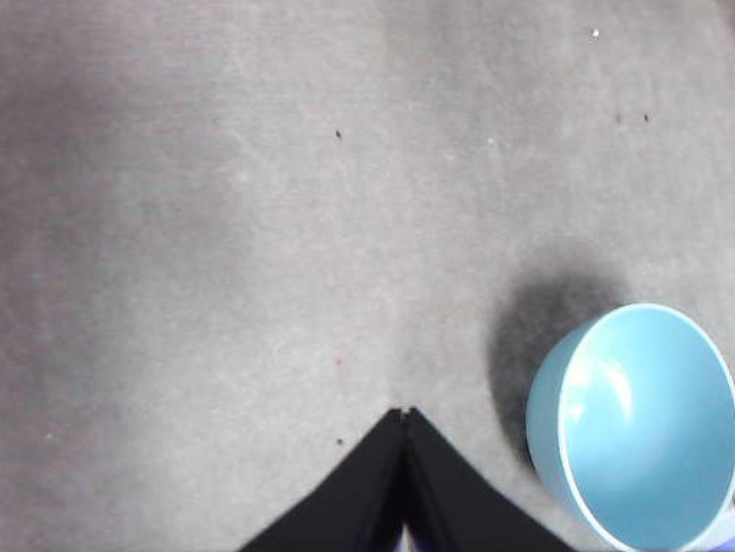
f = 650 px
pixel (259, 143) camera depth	30.7 centimeters
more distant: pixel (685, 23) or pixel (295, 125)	pixel (685, 23)
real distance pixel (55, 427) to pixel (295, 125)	16.6 centimeters
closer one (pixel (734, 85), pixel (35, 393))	pixel (35, 393)
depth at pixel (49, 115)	27.4 centimeters
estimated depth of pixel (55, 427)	25.7 centimeters
